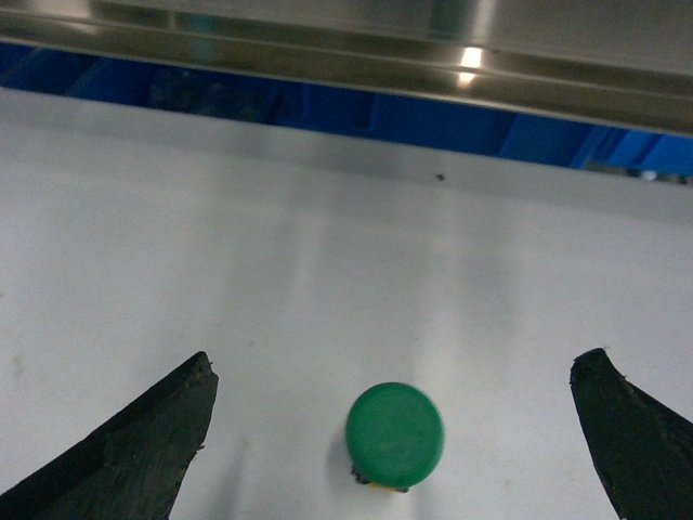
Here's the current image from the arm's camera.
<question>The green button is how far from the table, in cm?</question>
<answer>15.2</answer>
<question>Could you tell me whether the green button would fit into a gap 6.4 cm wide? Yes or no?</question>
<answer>Yes.</answer>
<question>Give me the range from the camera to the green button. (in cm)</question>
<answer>15.8</answer>
